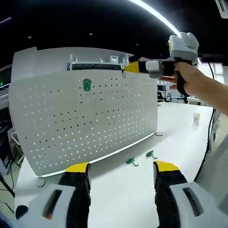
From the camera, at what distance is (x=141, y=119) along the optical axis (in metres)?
0.514

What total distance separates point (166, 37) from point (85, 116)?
11.605 ft

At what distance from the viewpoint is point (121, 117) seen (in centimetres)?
43.9

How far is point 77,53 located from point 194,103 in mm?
4213

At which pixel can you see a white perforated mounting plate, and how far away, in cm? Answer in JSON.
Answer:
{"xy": [86, 118], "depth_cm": 35.3}

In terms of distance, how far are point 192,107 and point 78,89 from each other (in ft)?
5.549

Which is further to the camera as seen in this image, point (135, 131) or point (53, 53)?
point (53, 53)

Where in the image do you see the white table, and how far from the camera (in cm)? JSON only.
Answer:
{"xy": [110, 199], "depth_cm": 20.8}

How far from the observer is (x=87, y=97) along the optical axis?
1.126ft

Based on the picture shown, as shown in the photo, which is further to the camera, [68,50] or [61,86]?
[68,50]

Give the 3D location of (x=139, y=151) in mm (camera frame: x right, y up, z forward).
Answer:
(120, -178, 437)

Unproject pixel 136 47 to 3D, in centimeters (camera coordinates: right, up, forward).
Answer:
(76.7, 242.3, 298.4)

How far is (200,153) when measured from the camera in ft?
1.009

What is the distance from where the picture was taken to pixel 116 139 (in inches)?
17.41

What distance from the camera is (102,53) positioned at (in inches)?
113.81

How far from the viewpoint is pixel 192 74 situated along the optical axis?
14.5 centimetres

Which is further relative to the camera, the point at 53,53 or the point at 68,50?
the point at 68,50

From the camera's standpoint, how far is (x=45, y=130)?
10.90 inches

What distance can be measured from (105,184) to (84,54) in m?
3.214

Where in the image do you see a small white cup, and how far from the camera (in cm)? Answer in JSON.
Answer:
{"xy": [197, 118], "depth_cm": 62.8}
